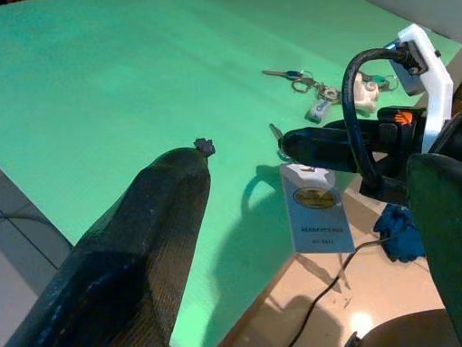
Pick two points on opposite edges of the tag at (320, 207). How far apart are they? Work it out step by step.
Actual size: about 4.9 cm
Edge pixels: (287, 213), (343, 203)
Size in the image = sqrt((343 - 287)^2 + (213 - 203)^2) = 57 px
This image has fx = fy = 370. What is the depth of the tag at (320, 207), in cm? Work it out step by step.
Distance from the camera = focal length * actual size / size in the image = 370 * 4.9 / 57 = 31.8 cm
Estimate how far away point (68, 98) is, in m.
0.344
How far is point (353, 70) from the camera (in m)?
0.188
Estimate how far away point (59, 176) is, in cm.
27.9
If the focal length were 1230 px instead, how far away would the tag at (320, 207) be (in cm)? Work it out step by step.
Distance from the camera = focal length * actual size / size in the image = 1230 * 4.9 / 57 = 105.7 cm
